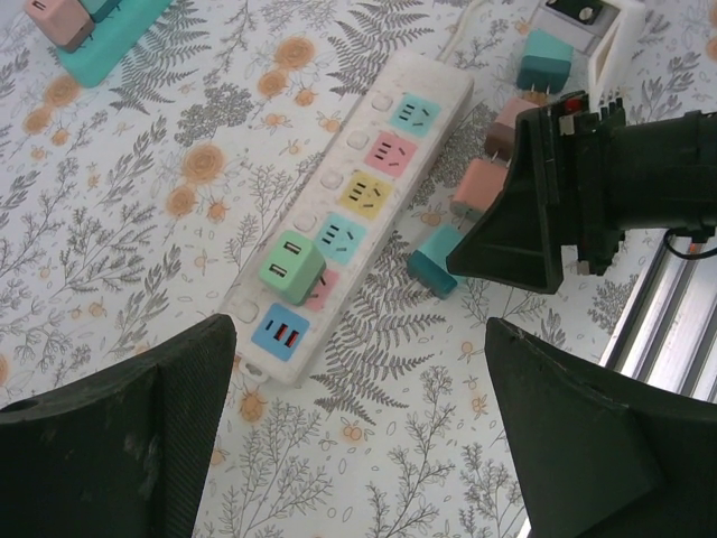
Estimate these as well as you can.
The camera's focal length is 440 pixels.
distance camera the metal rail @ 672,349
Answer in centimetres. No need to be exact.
32

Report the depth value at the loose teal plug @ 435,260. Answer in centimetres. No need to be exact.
33

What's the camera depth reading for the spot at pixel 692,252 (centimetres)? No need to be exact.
34

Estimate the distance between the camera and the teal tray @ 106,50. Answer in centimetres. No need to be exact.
45

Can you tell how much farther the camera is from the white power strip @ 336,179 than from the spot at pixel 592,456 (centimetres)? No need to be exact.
28

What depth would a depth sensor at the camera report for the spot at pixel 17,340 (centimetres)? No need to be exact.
38

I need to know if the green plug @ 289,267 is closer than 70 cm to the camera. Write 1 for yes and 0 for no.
1

